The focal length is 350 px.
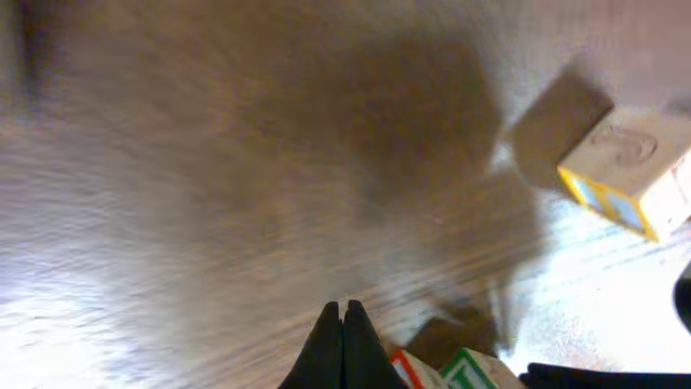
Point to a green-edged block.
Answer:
[468, 374]

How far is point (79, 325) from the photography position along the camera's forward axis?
3.87 inches

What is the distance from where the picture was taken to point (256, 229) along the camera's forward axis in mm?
103

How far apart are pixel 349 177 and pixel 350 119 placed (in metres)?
0.018

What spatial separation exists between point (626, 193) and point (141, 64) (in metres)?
0.141

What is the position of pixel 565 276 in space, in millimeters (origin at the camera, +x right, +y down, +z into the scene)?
(101, 37, 160)

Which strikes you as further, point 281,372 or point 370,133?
point 281,372

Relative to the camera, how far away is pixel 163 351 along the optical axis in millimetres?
110

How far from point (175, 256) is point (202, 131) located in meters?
0.037

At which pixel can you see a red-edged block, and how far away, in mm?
(407,366), 142 mm

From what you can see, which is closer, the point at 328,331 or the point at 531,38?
the point at 328,331

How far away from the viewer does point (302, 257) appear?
0.112 metres

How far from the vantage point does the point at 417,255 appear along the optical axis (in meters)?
0.127

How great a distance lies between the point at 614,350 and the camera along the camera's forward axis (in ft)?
0.673

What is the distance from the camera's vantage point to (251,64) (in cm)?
8.5

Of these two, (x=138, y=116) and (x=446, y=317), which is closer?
(x=138, y=116)

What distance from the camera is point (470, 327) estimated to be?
0.153 meters

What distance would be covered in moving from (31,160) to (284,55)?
0.206 feet

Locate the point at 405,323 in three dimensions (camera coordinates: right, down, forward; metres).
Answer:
(0.024, 0.051, 0.139)
